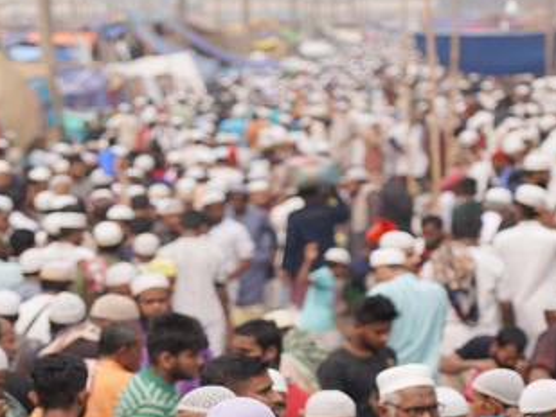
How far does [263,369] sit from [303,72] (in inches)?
2136

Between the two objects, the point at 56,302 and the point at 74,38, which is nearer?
the point at 56,302

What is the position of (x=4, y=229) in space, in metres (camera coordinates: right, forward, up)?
(-1.95, 14.01, -0.15)

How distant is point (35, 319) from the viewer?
10.2 meters

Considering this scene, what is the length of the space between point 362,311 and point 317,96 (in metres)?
29.3

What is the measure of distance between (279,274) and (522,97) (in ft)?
43.3

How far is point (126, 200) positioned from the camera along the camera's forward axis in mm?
17237

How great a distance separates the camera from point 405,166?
2335 cm

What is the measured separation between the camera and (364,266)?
13.7 meters

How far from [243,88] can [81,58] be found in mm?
6434

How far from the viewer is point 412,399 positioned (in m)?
6.41

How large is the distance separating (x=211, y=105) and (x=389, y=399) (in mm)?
33383

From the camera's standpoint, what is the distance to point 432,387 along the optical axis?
6.45 metres

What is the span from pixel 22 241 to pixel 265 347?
15.5ft

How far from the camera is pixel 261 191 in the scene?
15.4m

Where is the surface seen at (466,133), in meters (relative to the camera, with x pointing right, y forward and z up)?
(2.25, 23.62, 0.89)

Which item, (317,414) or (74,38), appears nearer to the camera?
(317,414)

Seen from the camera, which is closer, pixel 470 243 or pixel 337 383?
pixel 337 383

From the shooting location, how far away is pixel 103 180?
59.8ft

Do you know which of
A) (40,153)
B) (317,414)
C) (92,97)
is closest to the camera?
(317,414)

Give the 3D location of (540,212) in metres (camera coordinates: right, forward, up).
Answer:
(1.58, 11.95, -0.03)

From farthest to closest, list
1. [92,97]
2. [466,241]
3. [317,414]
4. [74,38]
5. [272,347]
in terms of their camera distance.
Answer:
[74,38] → [92,97] → [466,241] → [272,347] → [317,414]

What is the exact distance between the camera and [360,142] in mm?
23694
